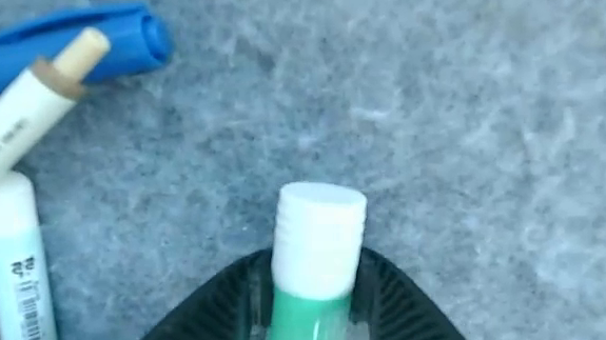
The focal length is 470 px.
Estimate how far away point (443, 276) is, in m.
0.12
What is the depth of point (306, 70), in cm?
11.2
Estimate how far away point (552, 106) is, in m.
0.11
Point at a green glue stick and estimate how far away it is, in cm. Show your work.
Pixel: (320, 216)
Edge pixels: (273, 302), (349, 311)
Size in pixels = √((349 - 273)² + (311 - 302)²) = 77 px
Actual size ≈ 1.8 cm
Depth = focal length × actual size / size in pixels = 470 × 1.8 / 77 = 11.0 cm
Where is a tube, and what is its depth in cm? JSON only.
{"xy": [46, 90], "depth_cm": 9.3}
